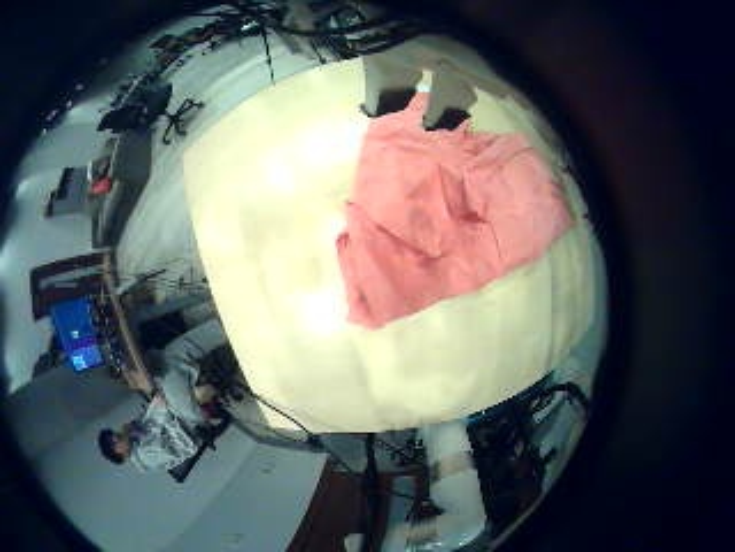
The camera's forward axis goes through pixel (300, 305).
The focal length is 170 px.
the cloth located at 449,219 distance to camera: 15.0 centimetres
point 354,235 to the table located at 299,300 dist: 14.1 centimetres
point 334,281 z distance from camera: 25.1 centimetres
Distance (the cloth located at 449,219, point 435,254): 6.6 centimetres
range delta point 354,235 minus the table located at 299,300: -11.2 centimetres
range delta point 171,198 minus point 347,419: 108.0 centimetres
